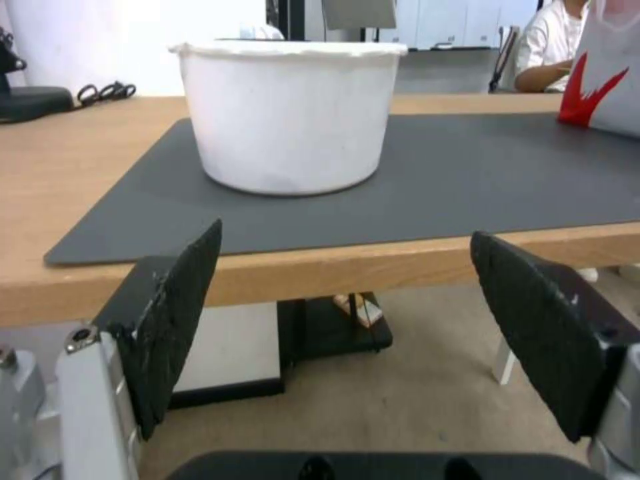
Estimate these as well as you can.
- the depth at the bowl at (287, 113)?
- 25.6 centimetres
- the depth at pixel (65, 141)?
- 44.7 centimetres
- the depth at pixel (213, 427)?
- 103.8 centimetres
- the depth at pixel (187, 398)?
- 108.4 centimetres
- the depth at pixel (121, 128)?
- 50.7 centimetres
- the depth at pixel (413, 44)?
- 282.4 centimetres
